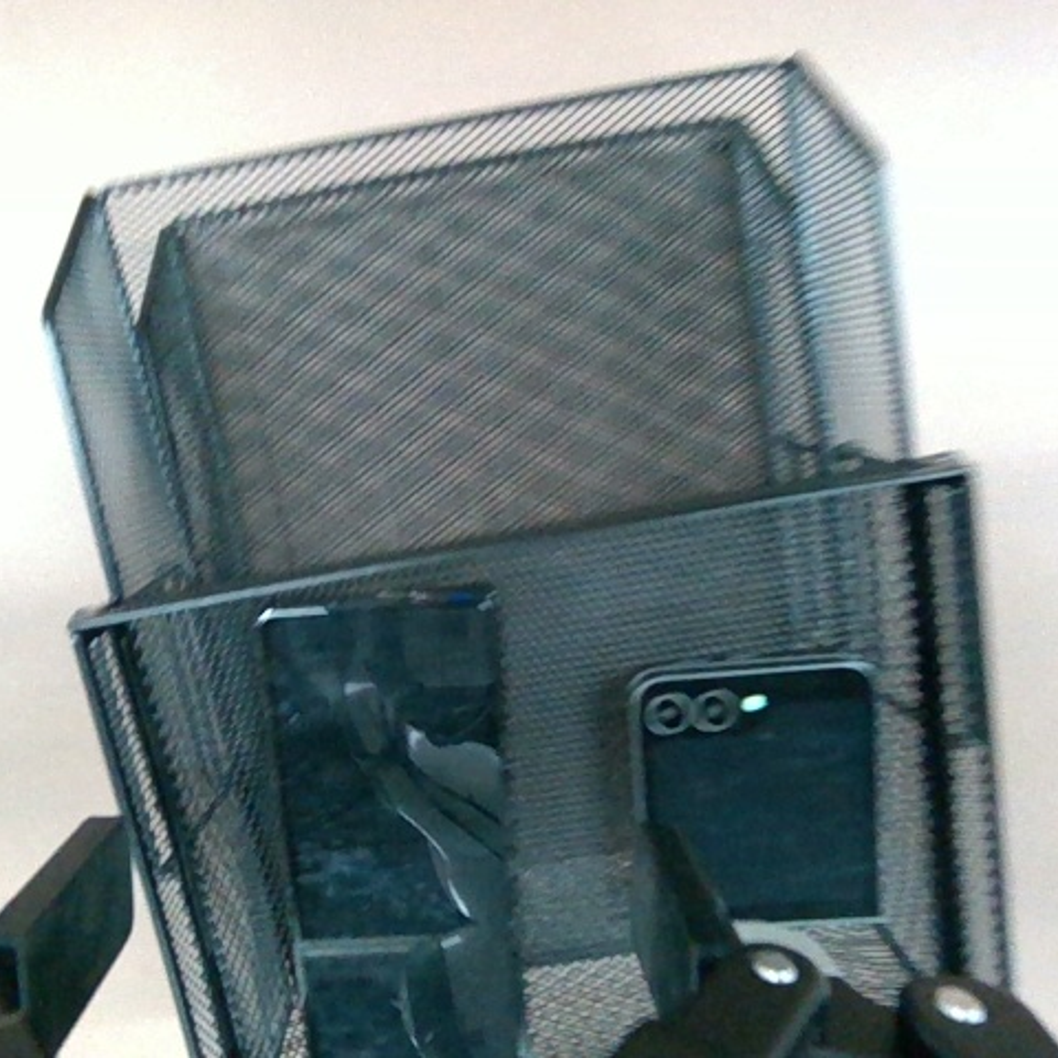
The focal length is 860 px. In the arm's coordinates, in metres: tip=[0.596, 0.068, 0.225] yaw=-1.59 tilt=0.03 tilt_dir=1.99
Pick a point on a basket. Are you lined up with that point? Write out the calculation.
Basket: pixel (505, 554)
Spot straight below the gripper: (418, 685)
Gap right in the picture ≈ 0.026 m
Gap up in the picture ≈ 0.044 m
Picture right, in the arm's axes = (cos(yaw), sin(yaw)) = (cos(-1.59), sin(-1.59)) = (-0.019, -1.000)
Picture up, in the arm's axes = (-sin(yaw), cos(yaw)) = (1.000, -0.019)
Move = gap right × picture right + gap up × picture up = 0.026 × (-0.019, -1.000) + 0.044 × (1.000, -0.019) = (0.044, -0.027) m
New position = tip + move = (0.596, 0.068) + (0.044, -0.027) = (0.640, 0.041) m
Distance to move = √(0.044² + (-0.027)²) = 0.052 m
Lined up (within 0.02 m)? 0.052 ≥ 0.02, so no
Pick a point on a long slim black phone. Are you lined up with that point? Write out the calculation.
Long slim black phone: pixel (389, 752)
Spot straight below the gripper: (418, 685)
Gap right in the picture ≈ -0.010 m
Gap up in the picture ≈ -0.022 m
Picture right, in the arm's axes = (cos(yaw), sin(yaw)) = (cos(-1.59), sin(-1.59)) = (-0.019, -1.000)
Picture up, in the arm's axes = (-sin(yaw), cos(yaw)) = (1.000, -0.019)
Move = gap right × picture right + gap up × picture up = -0.010 × (-0.019, -1.000) + (-0.022) × (1.000, -0.019) = (-0.022, 0.010) m
New position = tip + move = (0.596, 0.068) + (-0.022, 0.010) = (0.574, 0.078) m
Distance to move = √((-0.022)² + 0.010²) = 0.024 m
Lined up (within 0.02 m)? 0.024 ≥ 0.02, so no
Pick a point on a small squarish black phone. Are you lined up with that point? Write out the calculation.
Small squarish black phone: pixel (754, 781)
Spot straight below the gripper: (418, 685)
Gap right in the picture ≈ 0.100 m
Gap up in the picture ≈ -0.026 m
Picture right, in the arm's axes = (cos(yaw), sin(yaw)) = (cos(-1.59), sin(-1.59)) = (-0.019, -1.000)
Picture up, in the arm's axes = (-sin(yaw), cos(yaw)) = (1.000, -0.019)
Move = gap right × picture right + gap up × picture up = 0.100 × (-0.019, -1.000) + (-0.026) × (1.000, -0.019) = (-0.028, -0.100) m
New position = tip + move = (0.596, 0.068) + (-0.028, -0.100) = (0.568, -0.032) m
Distance to move = √((-0.028)² + (-0.100)²) = 0.104 m
Lined up (within 0.02 m)? 0.104 ≥ 0.02, so no
